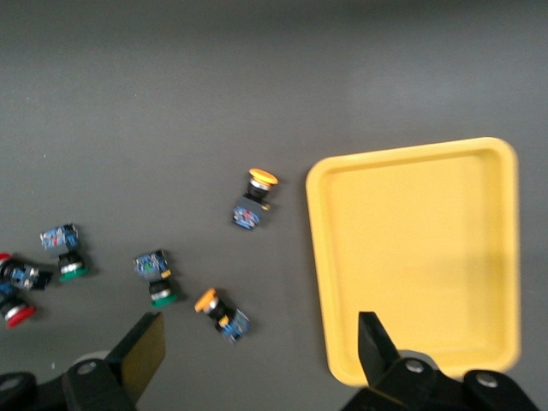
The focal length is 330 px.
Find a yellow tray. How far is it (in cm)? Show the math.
Location: (413, 224)
Edge pixels: (318, 276), (518, 250)
Apparent size = √((518 - 318)² + (276 - 250)²) = 202 px
Real size ≈ 26.8 cm
Distance from the camera = focal length × real size / apparent size = 330 × 26.8 / 202 = 43.8 cm
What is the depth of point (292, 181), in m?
0.467
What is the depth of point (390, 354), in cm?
11.4
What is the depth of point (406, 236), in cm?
46.8
